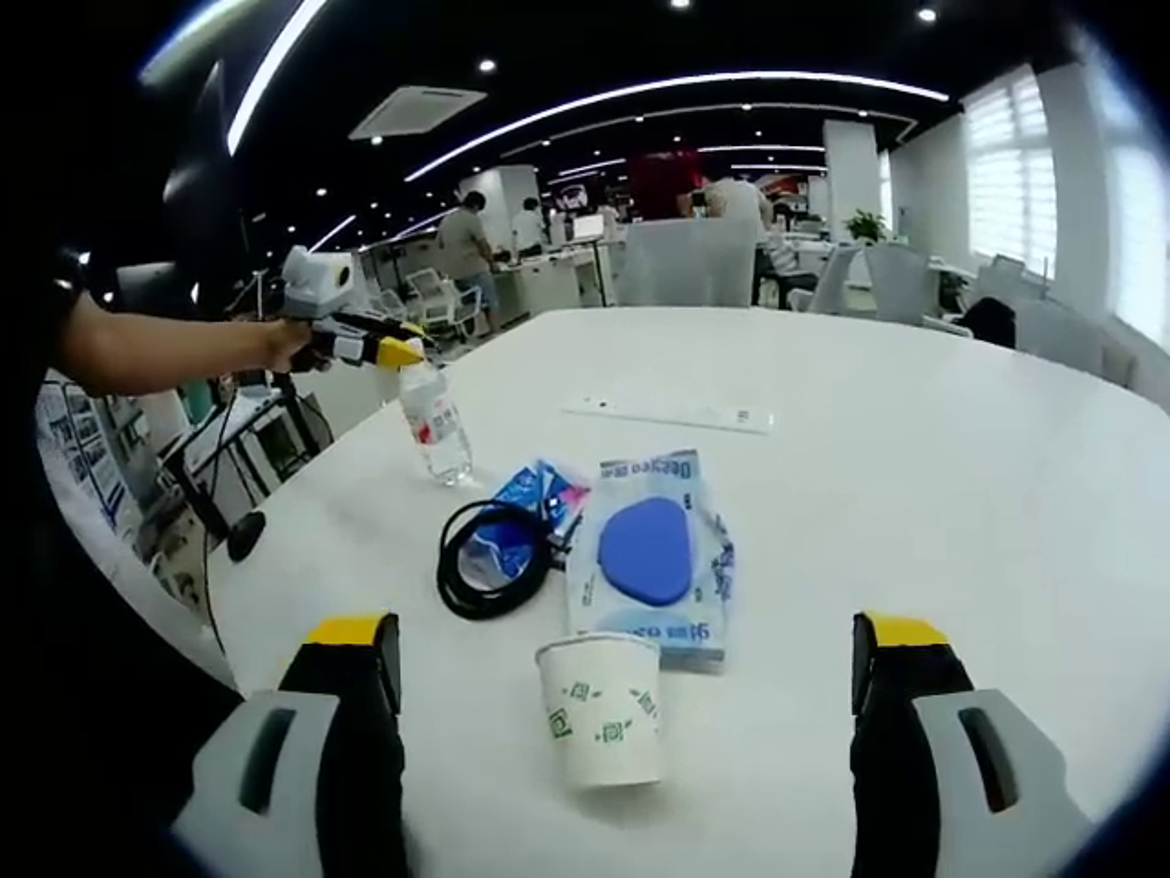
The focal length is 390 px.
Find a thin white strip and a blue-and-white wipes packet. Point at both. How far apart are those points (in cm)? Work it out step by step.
Thin white strip: pixel (668, 412), depth ≈ 54.6 cm
Blue-and-white wipes packet: pixel (649, 551), depth ≈ 32.5 cm
Difference across the image ≈ 14.6 cm
Depth difference = 54.6 - 32.5 = 22.1 cm
Distance = sqrt(difference across the image^2 + depth difference^2) = sqrt(14.6^2 + 22.1^2) = 26.5 cm
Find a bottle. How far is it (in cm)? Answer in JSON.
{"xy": [437, 432], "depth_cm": 40.1}
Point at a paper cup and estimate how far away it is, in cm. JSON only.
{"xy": [602, 710], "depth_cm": 17.3}
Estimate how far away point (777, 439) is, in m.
0.455
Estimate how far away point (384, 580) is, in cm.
33.6
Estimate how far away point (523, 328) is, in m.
1.088
